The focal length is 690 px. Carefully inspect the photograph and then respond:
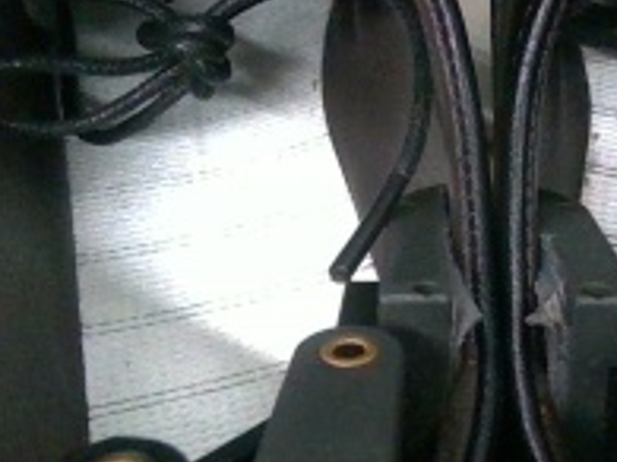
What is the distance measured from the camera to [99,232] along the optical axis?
0.701 feet

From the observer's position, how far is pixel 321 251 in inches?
7.82

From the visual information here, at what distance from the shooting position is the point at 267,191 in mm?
208

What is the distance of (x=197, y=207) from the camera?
211 mm

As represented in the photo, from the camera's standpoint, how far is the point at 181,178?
21.4cm

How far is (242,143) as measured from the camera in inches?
8.35
